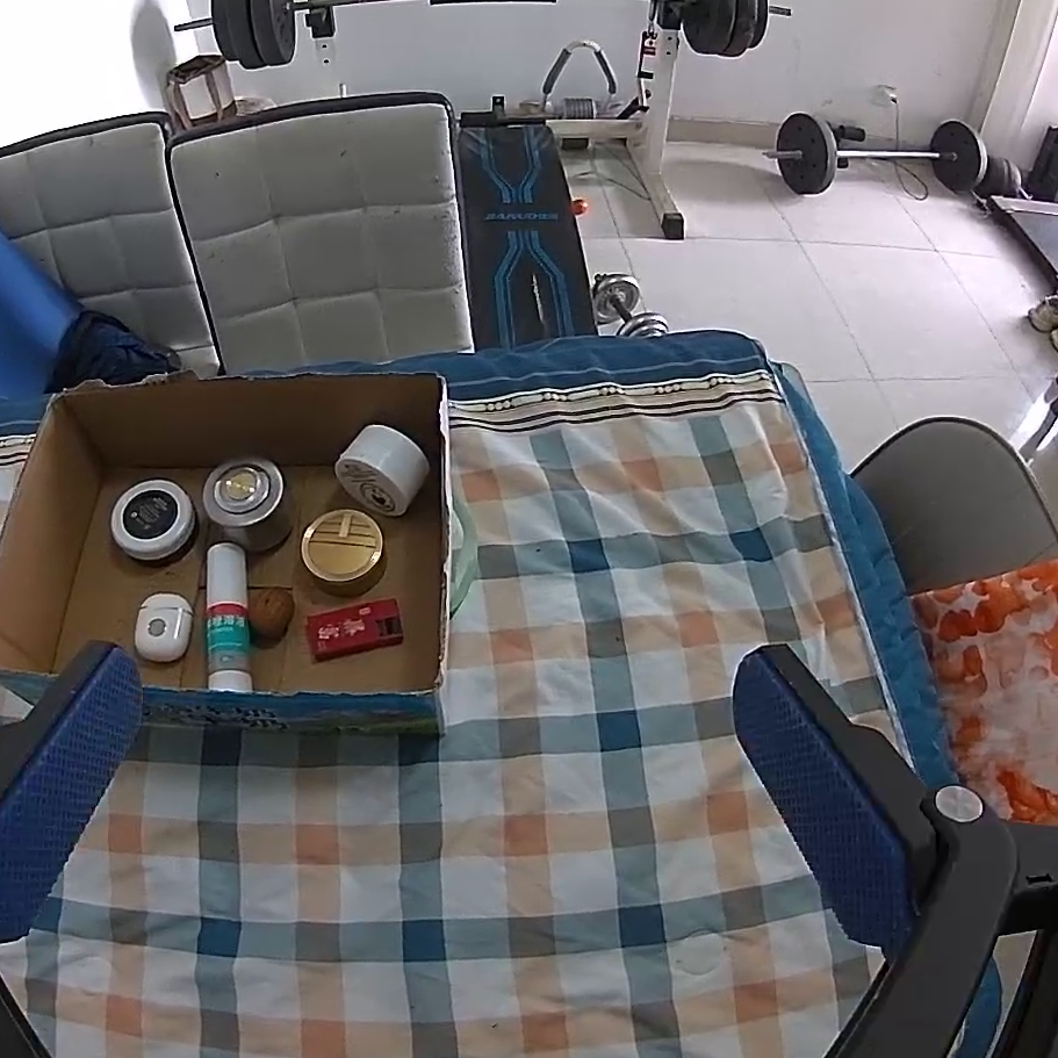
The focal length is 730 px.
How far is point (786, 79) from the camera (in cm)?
193.9
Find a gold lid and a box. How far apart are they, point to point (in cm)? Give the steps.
Gold lid: at (339, 547), depth ≈ 52.7 cm
Box: at (56, 589), depth ≈ 51.2 cm
Offset in the image plane ≈ 23.4 cm
Depth offset = 52.7 - 51.2 = 1.5 cm
Straight-line distance = √(offset in the image plane² + depth offset²) = √(23.4² + 1.5²) = 23.4 cm
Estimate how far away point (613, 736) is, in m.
0.448
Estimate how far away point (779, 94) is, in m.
1.988
